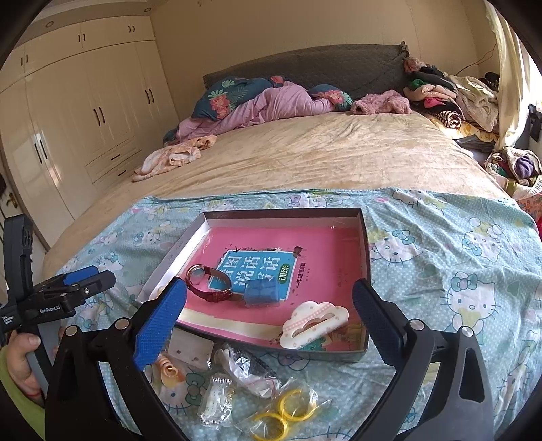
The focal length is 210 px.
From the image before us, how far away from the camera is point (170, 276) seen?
314mm

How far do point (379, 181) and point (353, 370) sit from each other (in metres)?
0.41

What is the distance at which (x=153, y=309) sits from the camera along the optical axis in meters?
0.08

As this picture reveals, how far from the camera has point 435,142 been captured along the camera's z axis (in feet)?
1.88

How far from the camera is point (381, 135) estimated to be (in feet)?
2.30

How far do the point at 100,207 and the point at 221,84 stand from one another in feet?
3.86

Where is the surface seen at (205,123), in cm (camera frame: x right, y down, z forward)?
(-45.5, -70.7, 132.5)

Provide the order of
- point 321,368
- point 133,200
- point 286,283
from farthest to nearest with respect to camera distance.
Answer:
point 133,200
point 286,283
point 321,368

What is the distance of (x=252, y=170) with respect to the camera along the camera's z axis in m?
0.64

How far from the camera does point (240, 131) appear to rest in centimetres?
131.6

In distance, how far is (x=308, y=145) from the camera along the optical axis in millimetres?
735

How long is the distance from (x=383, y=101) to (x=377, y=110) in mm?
119

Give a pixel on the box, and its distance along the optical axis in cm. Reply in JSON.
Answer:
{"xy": [364, 257], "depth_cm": 24.7}

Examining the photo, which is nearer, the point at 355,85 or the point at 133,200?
the point at 133,200

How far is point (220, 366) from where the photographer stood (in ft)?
0.58

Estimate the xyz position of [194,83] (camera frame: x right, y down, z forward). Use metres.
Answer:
(-0.957, -1.776, 2.108)

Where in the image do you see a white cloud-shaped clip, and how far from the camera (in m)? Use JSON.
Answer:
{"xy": [315, 320], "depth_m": 0.193}

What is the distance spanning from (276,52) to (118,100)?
1833mm

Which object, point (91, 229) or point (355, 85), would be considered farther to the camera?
point (355, 85)
